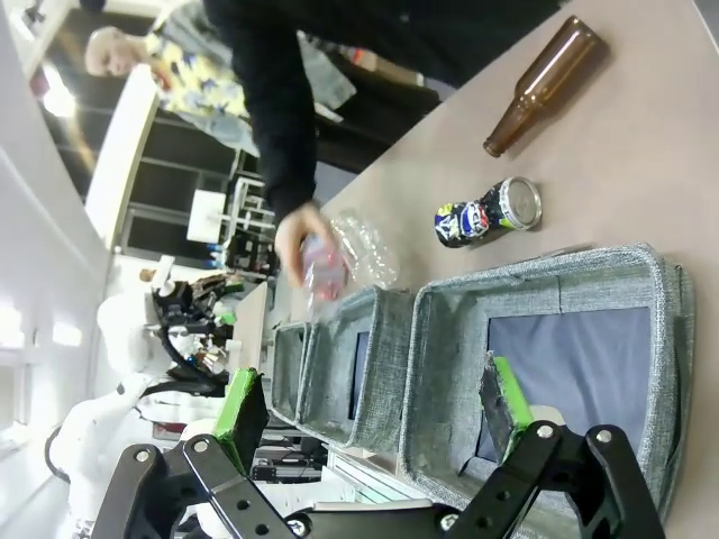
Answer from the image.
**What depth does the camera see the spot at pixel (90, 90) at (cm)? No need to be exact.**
428 cm

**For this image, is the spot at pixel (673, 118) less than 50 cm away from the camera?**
yes

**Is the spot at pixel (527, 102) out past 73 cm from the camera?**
no

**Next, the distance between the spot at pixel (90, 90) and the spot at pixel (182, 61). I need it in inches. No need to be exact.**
192 in

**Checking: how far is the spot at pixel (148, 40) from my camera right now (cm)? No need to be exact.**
102 cm

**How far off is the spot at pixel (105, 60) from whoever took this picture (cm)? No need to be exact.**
99 cm

